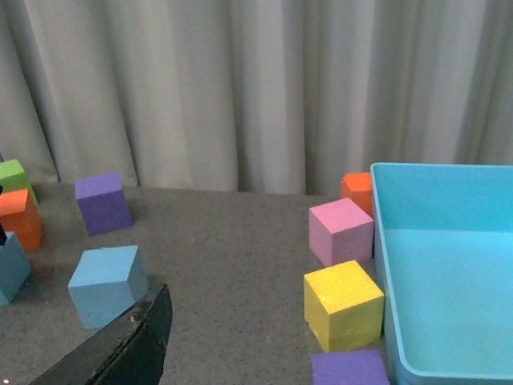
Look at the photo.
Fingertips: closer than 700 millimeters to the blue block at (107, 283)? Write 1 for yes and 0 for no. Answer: 1
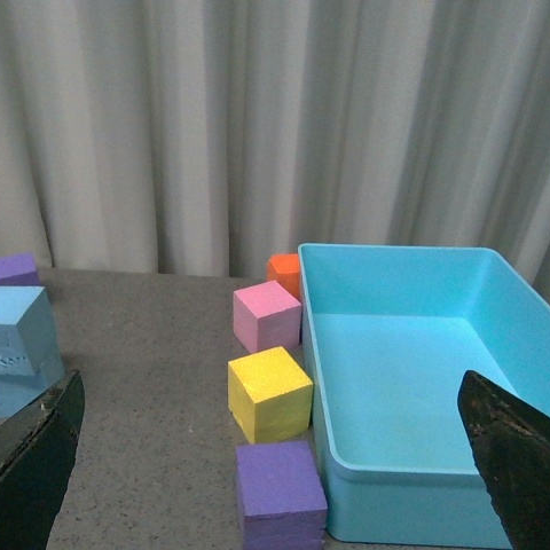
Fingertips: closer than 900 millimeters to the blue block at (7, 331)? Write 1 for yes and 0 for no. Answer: 1
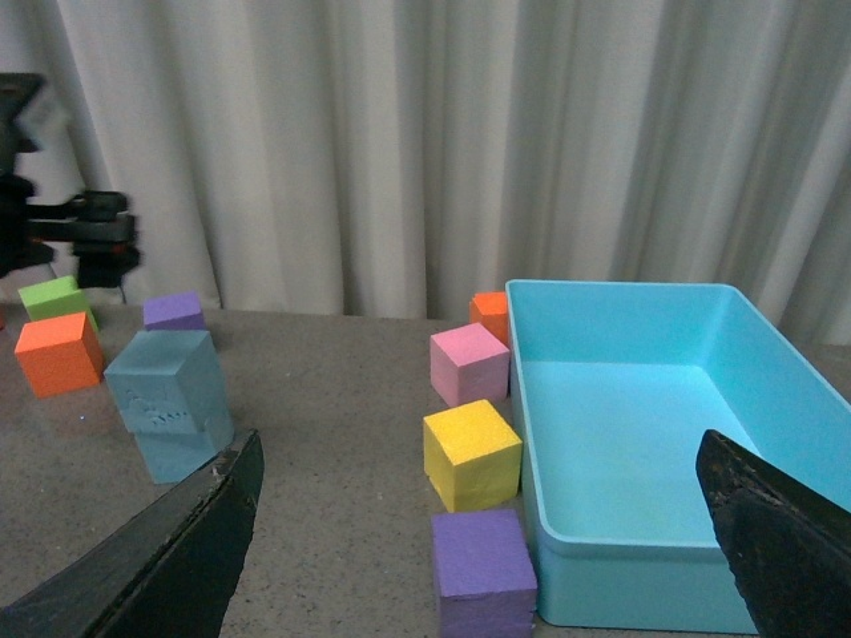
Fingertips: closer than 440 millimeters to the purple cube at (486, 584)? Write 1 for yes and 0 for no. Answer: 1
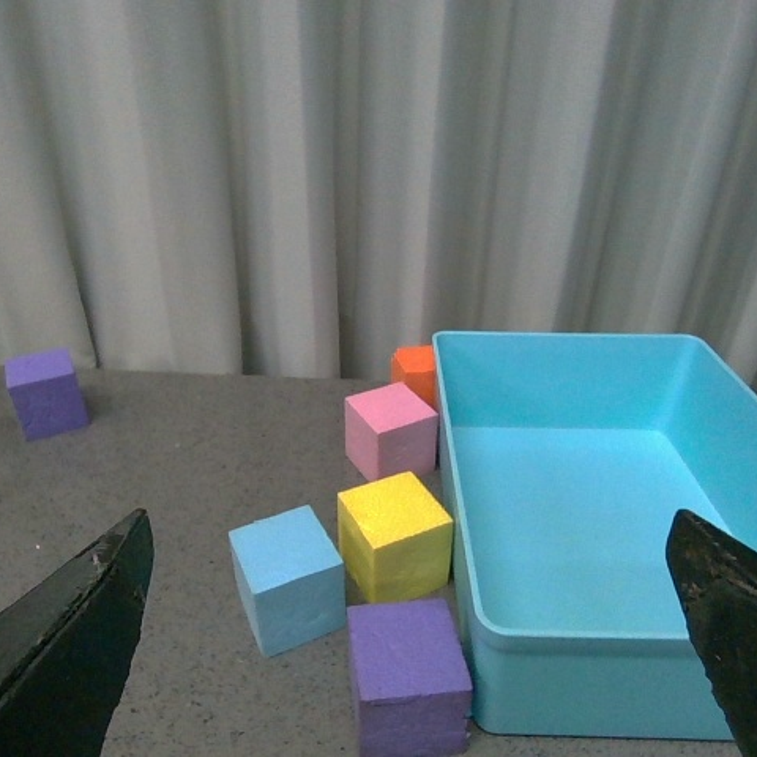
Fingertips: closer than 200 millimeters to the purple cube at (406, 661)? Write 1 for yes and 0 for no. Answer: 0
